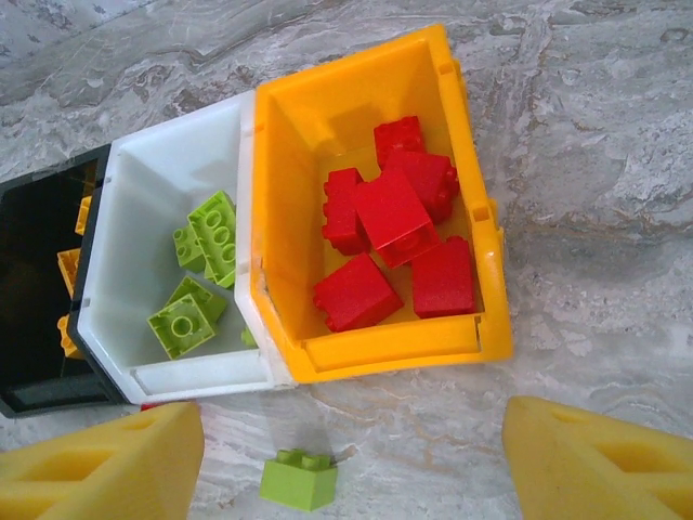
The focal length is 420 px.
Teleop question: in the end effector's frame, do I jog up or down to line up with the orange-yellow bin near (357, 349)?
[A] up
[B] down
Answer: [B] down
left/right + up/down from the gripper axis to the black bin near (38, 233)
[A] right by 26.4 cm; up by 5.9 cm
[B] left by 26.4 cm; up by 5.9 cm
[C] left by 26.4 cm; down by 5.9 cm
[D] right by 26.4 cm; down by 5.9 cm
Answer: [C] left by 26.4 cm; down by 5.9 cm
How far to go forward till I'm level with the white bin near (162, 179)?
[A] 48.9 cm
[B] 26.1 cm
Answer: [B] 26.1 cm
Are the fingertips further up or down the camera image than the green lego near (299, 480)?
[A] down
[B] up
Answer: [B] up
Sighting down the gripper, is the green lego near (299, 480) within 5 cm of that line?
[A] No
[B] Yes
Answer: [A] No
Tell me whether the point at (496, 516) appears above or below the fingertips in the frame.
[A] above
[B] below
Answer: [B] below
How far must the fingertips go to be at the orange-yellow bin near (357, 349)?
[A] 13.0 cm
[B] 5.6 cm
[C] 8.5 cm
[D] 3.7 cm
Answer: [A] 13.0 cm
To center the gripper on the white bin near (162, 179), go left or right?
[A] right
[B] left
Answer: [B] left
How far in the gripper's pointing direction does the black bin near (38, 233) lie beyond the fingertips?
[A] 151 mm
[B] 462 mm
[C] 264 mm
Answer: [C] 264 mm
